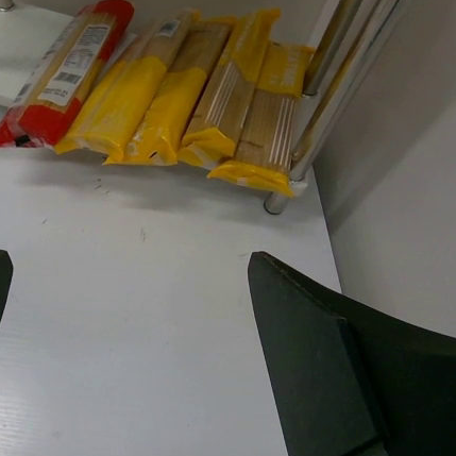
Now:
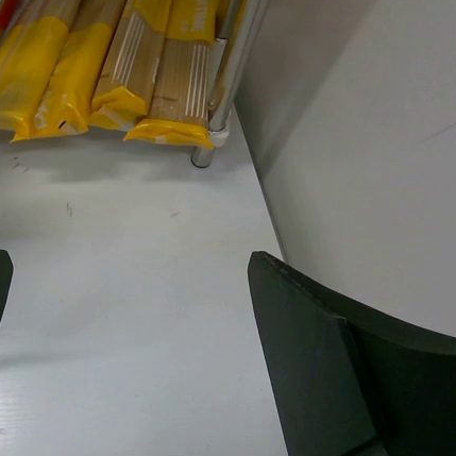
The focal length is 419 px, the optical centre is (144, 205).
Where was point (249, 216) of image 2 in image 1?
[316, 268]
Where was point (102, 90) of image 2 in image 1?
[194, 129]
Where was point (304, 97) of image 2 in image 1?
[387, 160]
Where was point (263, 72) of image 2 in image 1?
[344, 131]
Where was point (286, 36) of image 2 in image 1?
[374, 100]
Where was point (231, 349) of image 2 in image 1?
hidden
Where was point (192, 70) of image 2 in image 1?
[279, 121]
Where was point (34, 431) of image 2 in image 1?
[86, 441]
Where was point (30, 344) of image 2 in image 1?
[92, 357]
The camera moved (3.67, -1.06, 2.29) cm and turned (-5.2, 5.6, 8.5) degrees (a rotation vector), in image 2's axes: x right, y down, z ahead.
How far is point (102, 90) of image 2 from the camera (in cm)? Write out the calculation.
In image 1: (194, 129)
Lens distortion: small
Without the rotation = (194, 129) rotated by (5.2, -5.6, -8.5) degrees = (139, 86)
Shift in x = 139 - 102 = 37 px
Pixels from centre = 139 - 144 = -5 px
Depth = (focal length * move right - pixels from centre * move ahead) / shift = (419 * 3.67 - (-5) * 2.29) / 37 = (1537.73 - (-11.45)) / 37 = 1549.18 / 37 = 41.9 cm
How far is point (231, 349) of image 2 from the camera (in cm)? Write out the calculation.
In image 1: hidden, so can't triangulate
Depth ~ 40.6 cm
